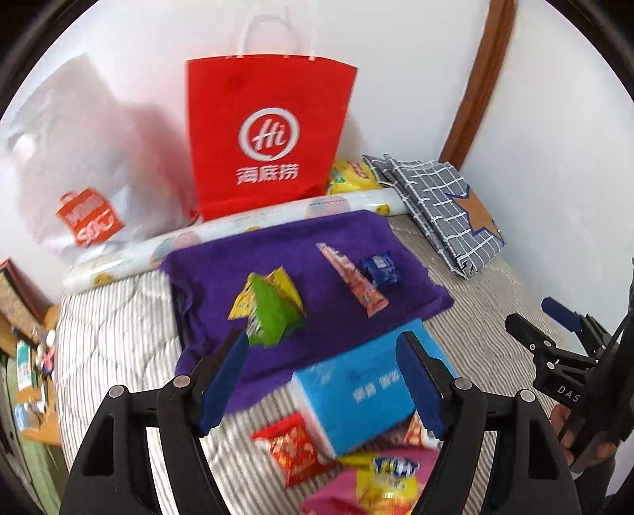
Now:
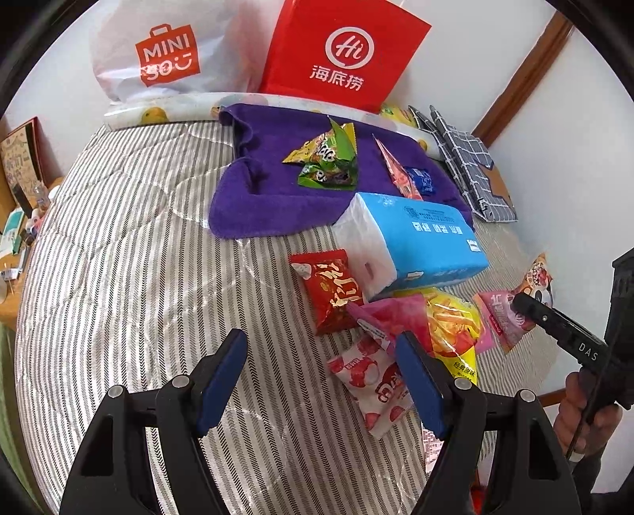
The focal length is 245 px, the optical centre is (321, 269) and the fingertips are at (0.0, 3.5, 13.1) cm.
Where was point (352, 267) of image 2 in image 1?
[309, 429]
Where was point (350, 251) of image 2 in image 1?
[304, 417]
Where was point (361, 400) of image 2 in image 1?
out of view
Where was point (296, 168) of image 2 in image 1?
[243, 321]
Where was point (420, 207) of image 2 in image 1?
[365, 359]
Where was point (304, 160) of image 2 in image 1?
[247, 316]
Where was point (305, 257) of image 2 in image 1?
[264, 432]
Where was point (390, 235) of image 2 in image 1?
[327, 420]
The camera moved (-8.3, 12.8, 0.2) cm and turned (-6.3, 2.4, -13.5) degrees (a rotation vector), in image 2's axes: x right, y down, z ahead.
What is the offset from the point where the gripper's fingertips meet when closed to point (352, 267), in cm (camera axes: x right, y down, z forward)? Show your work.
In image 1: (309, 429)
Lens distortion: too large to triangulate
Depth ≈ 21.9 cm
Right of the camera = (x − centre x) × depth ÷ focal length = (352 − 321) × 21.9 ÷ 245 = 2.8 cm
Down from the camera = (y − centre y) × depth ÷ focal length = (267 − 269) × 21.9 ÷ 245 = -0.2 cm
From the fingertips = (right, down, depth) − fingertips = (2.8, -0.2, 21.9) − (0.0, 3.5, 13.1) = (2.8, -3.7, 8.8) cm
Between the fingers? no
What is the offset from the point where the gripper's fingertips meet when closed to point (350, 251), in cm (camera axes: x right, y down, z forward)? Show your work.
In image 1: (304, 417)
Lens distortion: too large to triangulate
Depth ≈ 22.1 cm
Right of the camera = (x − centre x) × depth ÷ focal length = (350 − 321) × 22.1 ÷ 245 = 2.6 cm
Down from the camera = (y − centre y) × depth ÷ focal length = (251 − 269) × 22.1 ÷ 245 = -1.6 cm
From the fingertips = (right, down, depth) − fingertips = (2.6, -1.6, 22.1) − (0.0, 3.5, 13.1) = (2.6, -5.1, 9.0) cm
Between the fingers? no
